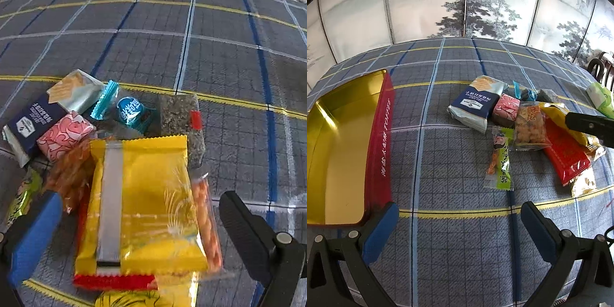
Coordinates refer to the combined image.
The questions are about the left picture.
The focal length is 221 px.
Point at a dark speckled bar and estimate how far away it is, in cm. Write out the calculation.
Pixel: (181, 126)
Edges: (161, 135), (203, 130)
Span in the image = √((203 - 161)² + (135 - 130)²) = 42 px
Real span ≈ 3.5 cm
Depth = focal length × real span / span in the image = 221 × 3.5 / 42 = 18.4 cm
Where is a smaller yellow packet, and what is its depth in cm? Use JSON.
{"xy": [149, 303], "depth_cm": 12.1}
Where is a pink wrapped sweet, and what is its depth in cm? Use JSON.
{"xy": [67, 138], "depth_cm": 18.6}
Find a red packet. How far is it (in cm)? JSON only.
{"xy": [113, 280], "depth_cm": 12.2}
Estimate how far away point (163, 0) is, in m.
0.353
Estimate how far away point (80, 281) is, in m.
0.127
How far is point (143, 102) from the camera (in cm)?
22.8
